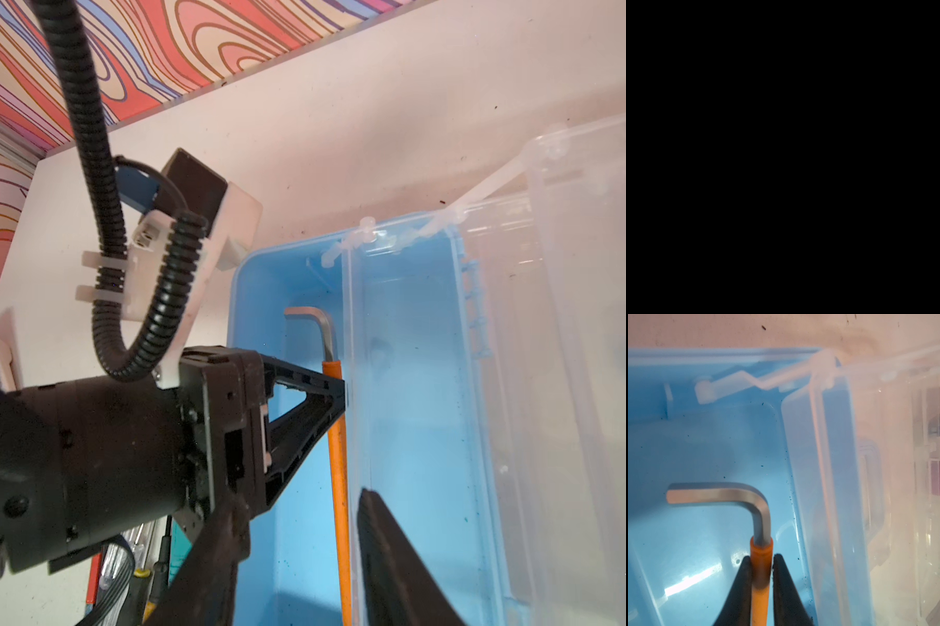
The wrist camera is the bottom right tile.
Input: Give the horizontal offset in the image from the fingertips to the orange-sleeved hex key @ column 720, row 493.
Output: Looks like 1.5 cm to the left.
